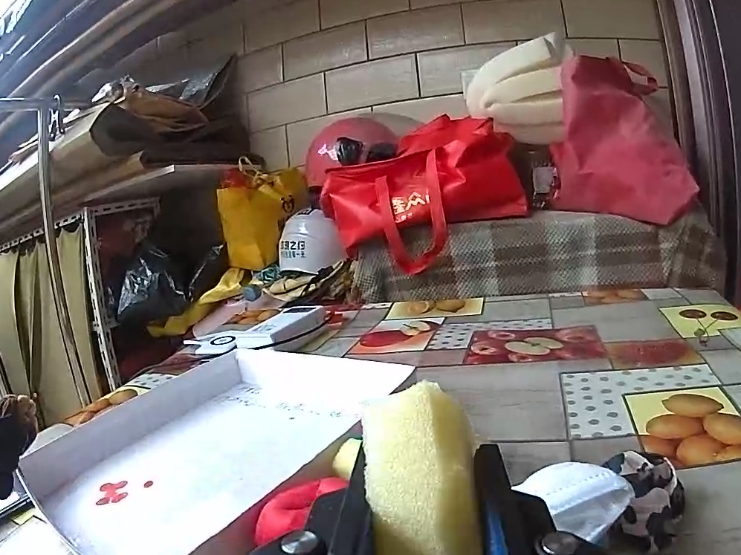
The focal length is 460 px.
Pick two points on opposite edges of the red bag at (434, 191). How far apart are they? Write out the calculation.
Physical span ≈ 37.8 cm
Edges: (340, 238), (507, 156)
Span in pixels = √((507 − 340)² + (238 − 156)²) = 186 px
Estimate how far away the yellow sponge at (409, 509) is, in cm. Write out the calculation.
Physical span ≈ 2.2 cm
Edges: (371, 511), (476, 507)
Span in pixels = √((476 − 371)² + (511 − 507)²) = 105 px
Distance from the camera = focal length × physical span ÷ span in pixels = 460 × 2.2 ÷ 105 = 9.6 cm
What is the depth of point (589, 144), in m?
0.756
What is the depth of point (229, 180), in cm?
101.4
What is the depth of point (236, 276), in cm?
110.0
